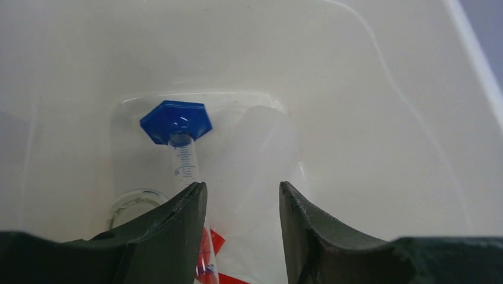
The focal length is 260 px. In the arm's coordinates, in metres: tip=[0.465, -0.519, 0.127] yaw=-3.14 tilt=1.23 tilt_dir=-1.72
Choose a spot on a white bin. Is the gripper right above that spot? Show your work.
White bin: pixel (367, 66)
Spot straight below the gripper: (203, 205)
Gap right in the picture ≈ 0.095 m
Gap up in the picture ≈ 0.099 m
Picture right, in the arm's axes = (cos(yaw), sin(yaw)) = (cos(-3.14), sin(-3.14)) = (-1.000, -0.002)
Picture up, in the arm's axes = (-sin(yaw), cos(yaw)) = (0.002, -1.000)
Move = gap right × picture right + gap up × picture up = 0.095 × (-1.000, -0.002) + 0.099 × (0.002, -1.000) = (-0.095, -0.099) m
New position = tip + move = (0.465, -0.519) + (-0.095, -0.099) = (0.370, -0.618) m
Length of the move = √((-0.095)² + (-0.099)²) = 0.137 m
Lined up (within 0.02 m)? 0.137 ≥ 0.02, so no
